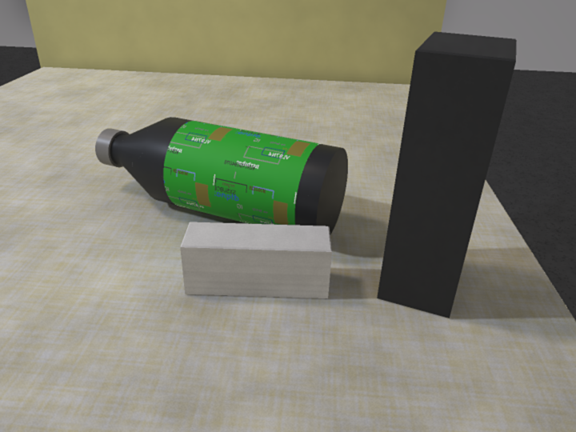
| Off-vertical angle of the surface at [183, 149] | 45° |
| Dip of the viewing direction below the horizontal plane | 30° |
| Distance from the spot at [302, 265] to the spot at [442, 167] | 0.09m |
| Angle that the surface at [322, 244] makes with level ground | 0° |
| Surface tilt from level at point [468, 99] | 90° |
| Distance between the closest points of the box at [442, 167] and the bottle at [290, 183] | 0.05m |
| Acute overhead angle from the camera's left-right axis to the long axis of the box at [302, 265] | 1° |
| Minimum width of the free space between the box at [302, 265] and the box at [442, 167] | 0.03m |
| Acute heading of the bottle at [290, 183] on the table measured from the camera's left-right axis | 23° |
